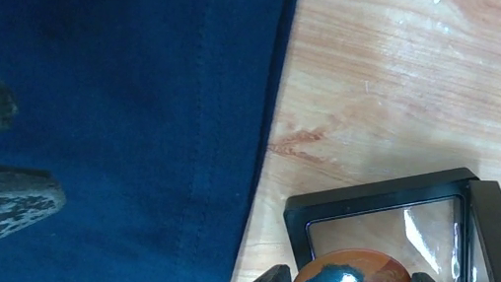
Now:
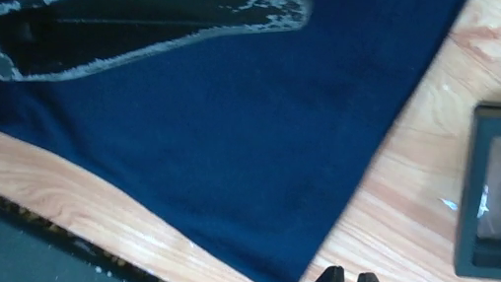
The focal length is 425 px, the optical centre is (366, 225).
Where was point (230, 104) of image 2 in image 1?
[31, 277]
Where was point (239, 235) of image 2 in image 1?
out of view
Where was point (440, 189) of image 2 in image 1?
out of view
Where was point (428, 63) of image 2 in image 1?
[254, 182]
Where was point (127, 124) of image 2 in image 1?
out of view
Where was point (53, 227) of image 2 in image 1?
out of view
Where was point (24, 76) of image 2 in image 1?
moved
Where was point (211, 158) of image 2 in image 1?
out of view
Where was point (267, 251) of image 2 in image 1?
out of view
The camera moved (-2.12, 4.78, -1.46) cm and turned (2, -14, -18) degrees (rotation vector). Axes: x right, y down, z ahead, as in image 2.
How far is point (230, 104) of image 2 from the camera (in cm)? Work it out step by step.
In image 1: (31, 277)
Lens distortion: small
Corrected for the turn = (31, 277) rotated by (-2, 14, 18) degrees = (171, 207)
Disparity in y = 207 − 104 = 103 px
Pixels from centre = 207 − 225 = -18 px
Depth = (focal length × move down − pixels from centre × move ahead) ÷ disparity = (425 × 4.78 − (-18) × (-1.46)) ÷ 103 = (2031.5 − 26.28) ÷ 103 = 2005.22 ÷ 103 = 19.5 cm
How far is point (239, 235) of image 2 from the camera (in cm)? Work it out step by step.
In image 1: out of view, so can't triangulate
Depth ≈ 22.7 cm
